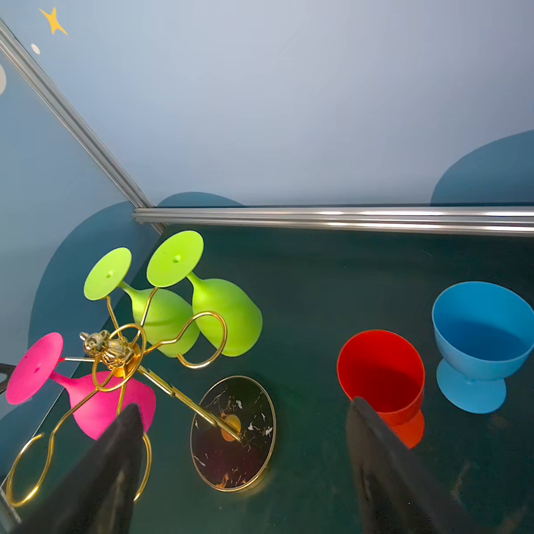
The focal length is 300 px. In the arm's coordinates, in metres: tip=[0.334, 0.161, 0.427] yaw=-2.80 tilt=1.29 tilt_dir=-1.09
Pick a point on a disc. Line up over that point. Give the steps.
Disc: at (231, 464)
Going straight down, the gripper lands at: (382, 529)
Gap right in the image ≈ -0.193 m
Gap up in the image ≈ 0.076 m
Image right, in the arm's axes = (cos(yaw), sin(yaw)) = (cos(-2.80), sin(-2.80)) = (-0.942, -0.335)
Image up, in the arm's axes = (-sin(yaw), cos(yaw)) = (0.335, -0.942)
Move = gap right · image right + gap up · image up = -0.193 · (-0.942, -0.335) + 0.076 · (0.335, -0.942) = (0.207, -0.007) m
Goal = tip + move = (0.334, 0.161) + (0.207, -0.007) = (0.541, 0.154) m
Distance to move = √(0.207² + (-0.007)²) = 0.207 m
Lined up before the move (within 0.02 m)? 0.207 ≥ 0.02, so no
